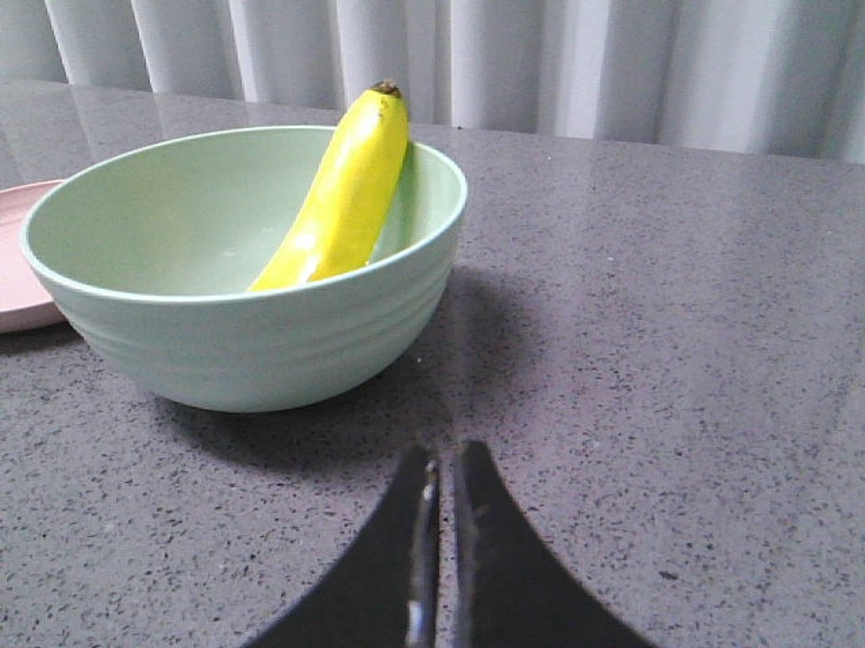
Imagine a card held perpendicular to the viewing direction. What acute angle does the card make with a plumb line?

33 degrees

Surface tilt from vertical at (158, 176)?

14 degrees

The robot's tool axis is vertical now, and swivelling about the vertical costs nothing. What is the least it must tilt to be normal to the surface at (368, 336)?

75 degrees

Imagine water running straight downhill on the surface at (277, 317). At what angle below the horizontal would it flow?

82 degrees

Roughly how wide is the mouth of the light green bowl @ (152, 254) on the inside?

18.7 cm

